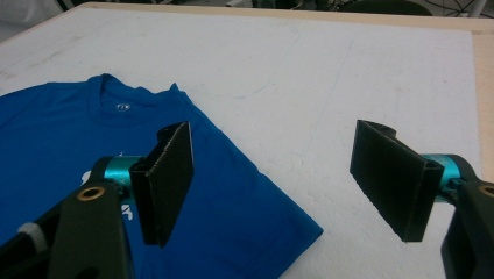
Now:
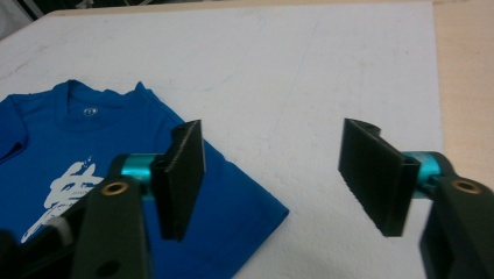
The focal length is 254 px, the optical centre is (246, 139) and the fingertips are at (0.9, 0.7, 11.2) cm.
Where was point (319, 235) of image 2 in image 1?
[352, 259]
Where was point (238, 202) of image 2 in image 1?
[270, 216]
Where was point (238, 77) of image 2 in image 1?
[271, 88]
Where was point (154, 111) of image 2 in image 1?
[187, 113]
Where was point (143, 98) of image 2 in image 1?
[178, 99]
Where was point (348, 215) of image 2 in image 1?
[382, 241]
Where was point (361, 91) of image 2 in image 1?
[397, 116]
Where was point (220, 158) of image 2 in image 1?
[253, 169]
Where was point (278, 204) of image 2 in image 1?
[312, 222]
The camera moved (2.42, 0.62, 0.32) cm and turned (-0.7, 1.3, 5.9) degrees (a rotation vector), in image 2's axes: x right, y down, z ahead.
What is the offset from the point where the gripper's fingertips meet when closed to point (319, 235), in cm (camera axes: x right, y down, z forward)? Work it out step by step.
Same point in image 1: (352, 259)
Lens distortion: small
Corrected for the turn = (352, 259) rotated by (0.7, -1.3, -5.9) degrees = (356, 243)
Parallax in x = 356 - 319 = 37 px
Pixels from centre = 356 - 246 = 110 px
Depth = (focal length * move right - pixels from centre * move ahead) / parallax = (254 * 2.42 - 110 * 0.32) / 37 = (614.68 - 35.2) / 37 = 579.48 / 37 = 15.7 cm
Right of the camera = (x - centre x) * depth / focal length = (319 - 246) * 15.7 / 254 = 4.5 cm
Down from the camera = (y - centre y) * depth / focal length = (235 - 139) * 15.7 / 254 = 5.9 cm
From the fingertips = (right, down, depth) - fingertips = (4.5, 5.9, 15.7) - (0.9, 0.7, 11.2) = (3.6, 5.2, 4.5) cm
Would the fingertips close on that exact spot? no
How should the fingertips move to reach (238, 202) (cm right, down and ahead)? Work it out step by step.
Same point in image 1: (270, 216)
Lens distortion: small
Corrected for the turn = (270, 216) rotated by (0.7, -1.3, -5.9) degrees = (272, 210)
Parallax in x = 272 - 238 = 34 px
Pixels from centre = 272 - 246 = 26 px
Depth = (focal length * move right - pixels from centre * move ahead) / parallax = (254 * 2.42 - 26 * 0.32) / 34 = (614.68 - 8.32) / 34 = 606.36 / 34 = 17.8 cm
Right of the camera = (x - centre x) * depth / focal length = (238 - 246) * 17.8 / 254 = -0.6 cm
Down from the camera = (y - centre y) * depth / focal length = (202 - 139) * 17.8 / 254 = 4.4 cm
From the fingertips = (right, down, depth) - fingertips = (-0.6, 4.4, 17.8) - (0.9, 0.7, 11.2) = (-1.5, 3.7, 6.6) cm
Would the fingertips close on that exact spot? no
